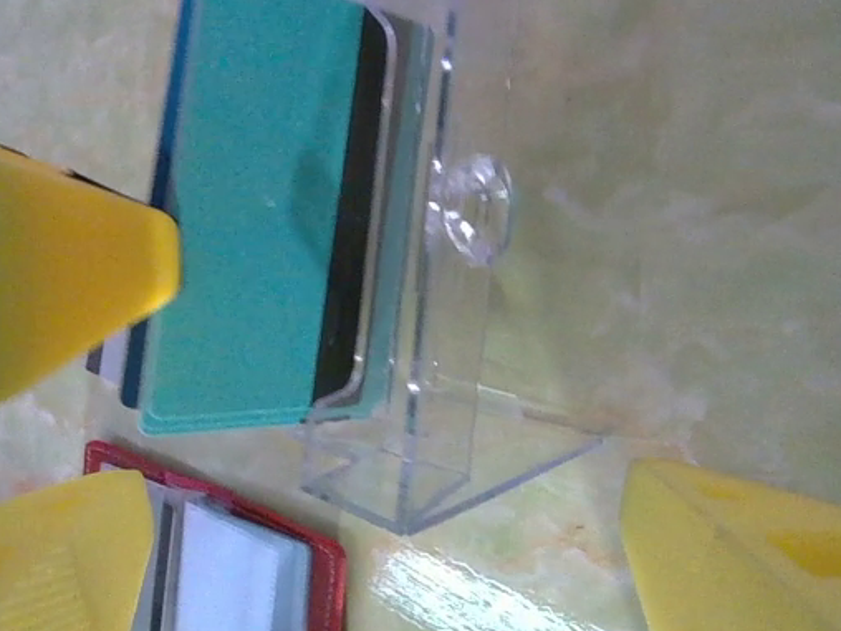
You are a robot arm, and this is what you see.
The gap between the jaw tips and the red card holder @ (326, 552) is about one hundred thirty-nine millimetres.
